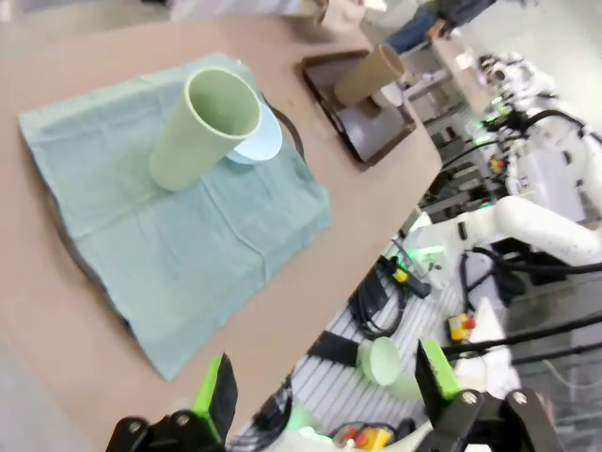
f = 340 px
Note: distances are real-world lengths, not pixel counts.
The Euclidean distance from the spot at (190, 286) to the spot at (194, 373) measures 10.9 centimetres.
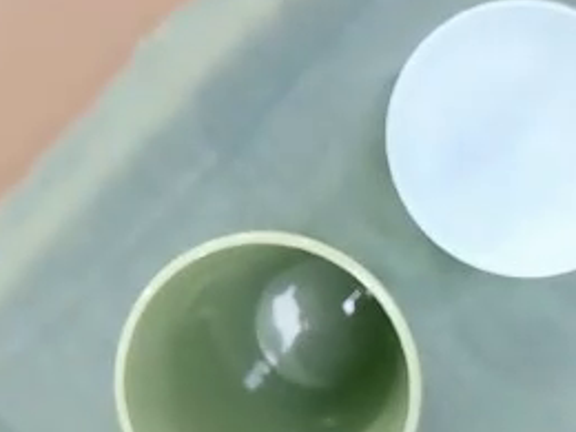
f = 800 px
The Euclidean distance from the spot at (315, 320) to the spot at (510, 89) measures 14.0 centimetres.
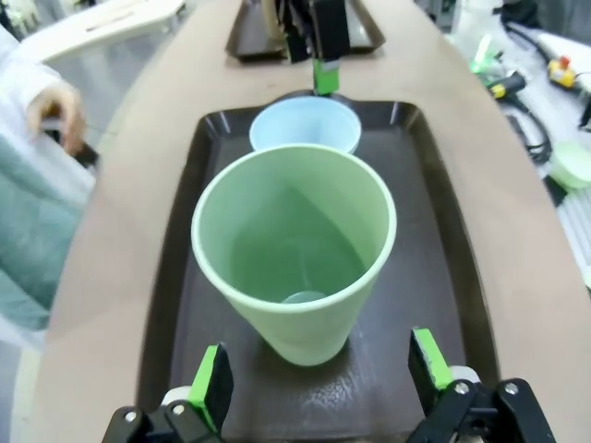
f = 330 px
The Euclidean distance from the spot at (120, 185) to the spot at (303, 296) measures 28.6 centimetres.
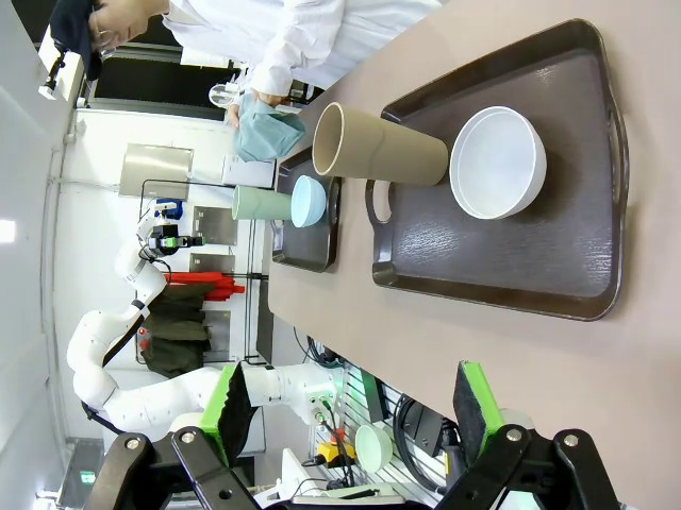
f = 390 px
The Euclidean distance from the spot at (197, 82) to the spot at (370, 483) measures 457.7 centimetres.
